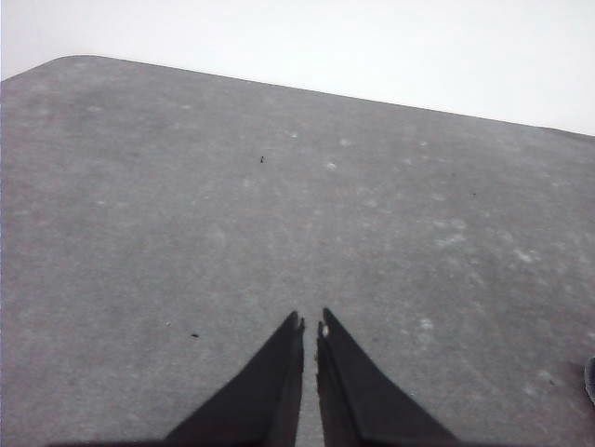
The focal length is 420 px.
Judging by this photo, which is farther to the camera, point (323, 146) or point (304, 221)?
point (323, 146)

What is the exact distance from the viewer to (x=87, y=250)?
0.303 meters

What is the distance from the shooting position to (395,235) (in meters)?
0.380

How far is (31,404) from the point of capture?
0.669 feet

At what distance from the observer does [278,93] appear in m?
0.678

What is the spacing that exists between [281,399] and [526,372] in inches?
9.66

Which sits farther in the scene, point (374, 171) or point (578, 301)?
point (374, 171)

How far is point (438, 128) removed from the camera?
651mm

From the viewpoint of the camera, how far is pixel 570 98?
27.34 inches

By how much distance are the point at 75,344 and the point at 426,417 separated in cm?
22.4

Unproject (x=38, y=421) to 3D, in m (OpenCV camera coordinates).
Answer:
(-0.127, 0.093, 0.198)

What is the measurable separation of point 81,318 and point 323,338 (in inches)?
7.99

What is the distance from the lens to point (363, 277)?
323mm

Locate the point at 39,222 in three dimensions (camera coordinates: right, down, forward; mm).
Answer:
(-204, -1, 320)

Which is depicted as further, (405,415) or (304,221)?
(304,221)

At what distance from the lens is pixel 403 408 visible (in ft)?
0.254

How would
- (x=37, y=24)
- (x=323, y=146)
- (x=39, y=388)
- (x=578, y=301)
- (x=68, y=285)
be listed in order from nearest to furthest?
1. (x=39, y=388)
2. (x=68, y=285)
3. (x=578, y=301)
4. (x=323, y=146)
5. (x=37, y=24)

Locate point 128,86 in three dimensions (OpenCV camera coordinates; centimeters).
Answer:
(-25.5, -19.3, 59.9)

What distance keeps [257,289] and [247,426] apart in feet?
0.739

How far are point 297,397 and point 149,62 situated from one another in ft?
2.345

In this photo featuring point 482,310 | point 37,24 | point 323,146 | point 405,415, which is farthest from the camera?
point 37,24

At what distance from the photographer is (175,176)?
1.335 ft

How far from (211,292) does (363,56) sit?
519mm
